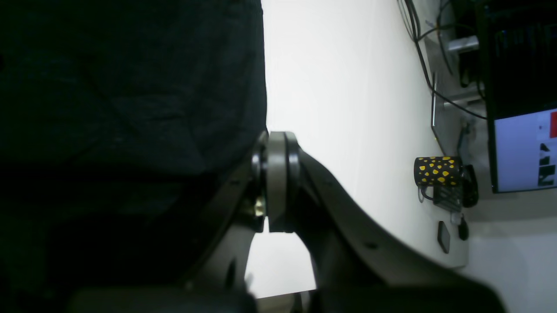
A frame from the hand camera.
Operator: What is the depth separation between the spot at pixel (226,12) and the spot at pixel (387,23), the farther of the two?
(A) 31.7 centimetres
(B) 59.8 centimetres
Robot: A
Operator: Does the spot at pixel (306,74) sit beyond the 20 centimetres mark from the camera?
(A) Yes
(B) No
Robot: A
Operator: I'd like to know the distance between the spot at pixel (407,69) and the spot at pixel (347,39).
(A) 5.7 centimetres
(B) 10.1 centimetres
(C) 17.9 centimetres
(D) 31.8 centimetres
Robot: D
